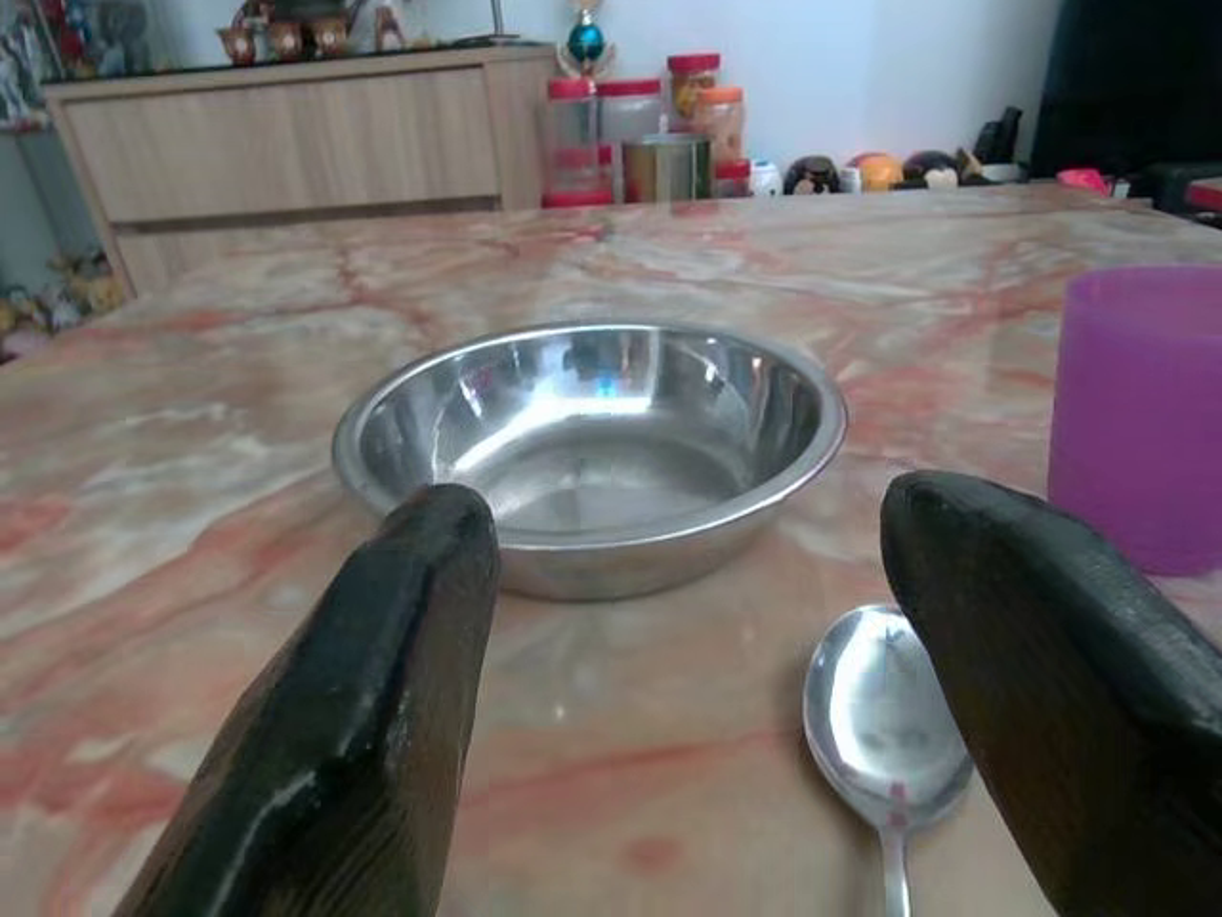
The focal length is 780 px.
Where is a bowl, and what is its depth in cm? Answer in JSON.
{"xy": [590, 447], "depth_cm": 31.3}
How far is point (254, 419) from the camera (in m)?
0.40
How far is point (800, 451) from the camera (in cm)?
25.0
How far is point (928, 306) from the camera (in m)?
0.48
